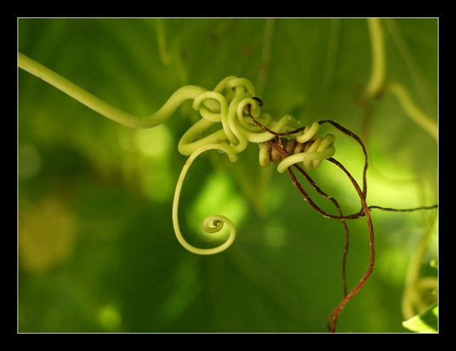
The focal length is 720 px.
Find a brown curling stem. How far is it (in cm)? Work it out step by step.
Position in the image: (359, 214)
Edge pixels: (257, 98), (364, 283)
Apparent span = sqrt((364 - 257)^2 + (283 - 98)^2) = 214 px
Physical span: about 4.7 cm
Depth = focal length * physical span / apparent span = 720 * 4.7 / 214 = 15.8 cm
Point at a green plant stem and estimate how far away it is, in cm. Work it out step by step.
Position in the image: (102, 104)
Edge pixels: (19, 66), (172, 112)
Apparent span = sqrt((172 - 19)^2 + (112 - 66)^2) = 160 px
Physical span: about 3.3 cm
Depth = focal length * physical span / apparent span = 720 * 3.3 / 160 = 14.8 cm
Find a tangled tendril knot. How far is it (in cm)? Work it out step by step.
Position in the image: (237, 138)
Edge pixels: (175, 193), (290, 115)
Apparent span = sqrt((290 - 175)^2 + (193 - 115)^2) = 139 px
Physical span: about 2.9 cm
Depth = focal length * physical span / apparent span = 720 * 2.9 / 139 = 15.0 cm
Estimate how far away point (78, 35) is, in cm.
21.9
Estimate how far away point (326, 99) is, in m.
0.207
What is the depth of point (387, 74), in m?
0.207
